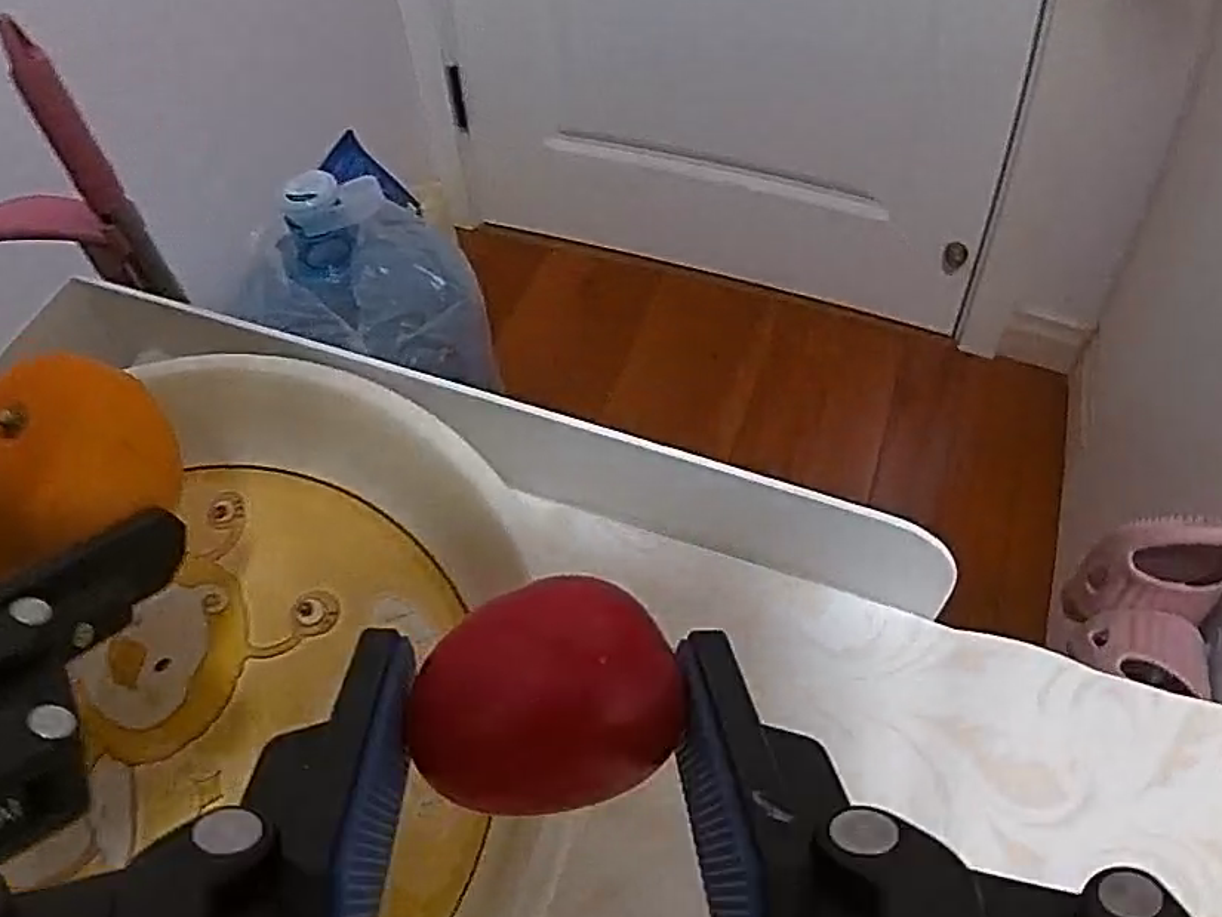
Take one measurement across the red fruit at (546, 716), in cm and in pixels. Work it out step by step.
Physical size: about 3.0 cm
Endpoints: (496, 599), (584, 805)
Size in the image = sqrt((584 - 496)^2 + (805 - 599)^2) = 224 px
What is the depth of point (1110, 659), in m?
0.482
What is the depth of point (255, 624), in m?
0.220
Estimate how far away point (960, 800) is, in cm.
17.7
